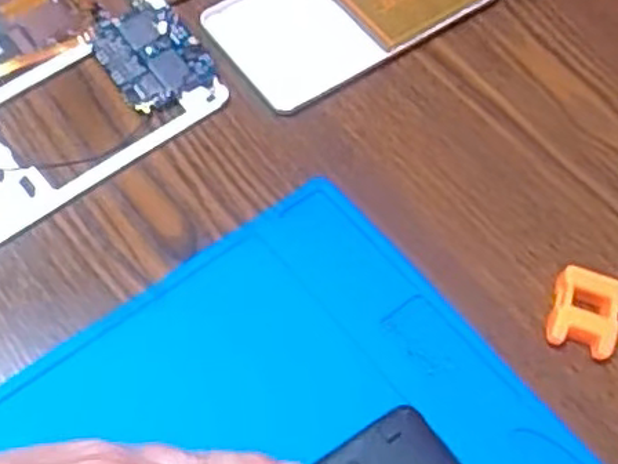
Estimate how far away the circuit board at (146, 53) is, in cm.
39.4
